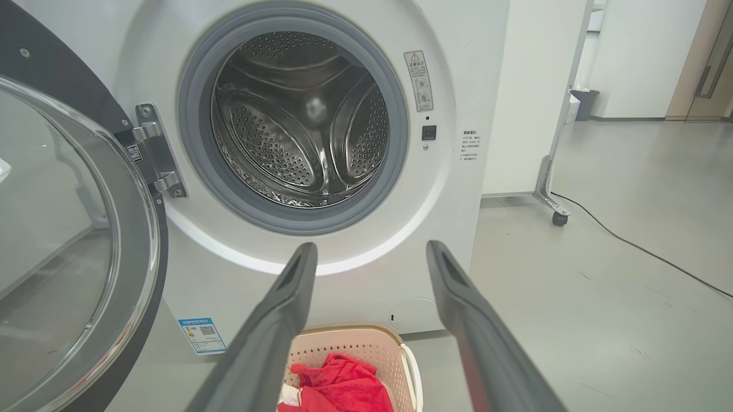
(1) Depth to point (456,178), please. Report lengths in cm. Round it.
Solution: 42
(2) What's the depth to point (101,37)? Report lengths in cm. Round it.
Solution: 30
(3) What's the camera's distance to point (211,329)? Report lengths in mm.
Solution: 504
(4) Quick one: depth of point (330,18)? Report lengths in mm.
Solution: 319
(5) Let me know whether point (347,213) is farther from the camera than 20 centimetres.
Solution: Yes
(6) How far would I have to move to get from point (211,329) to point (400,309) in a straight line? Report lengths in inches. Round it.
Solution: 14
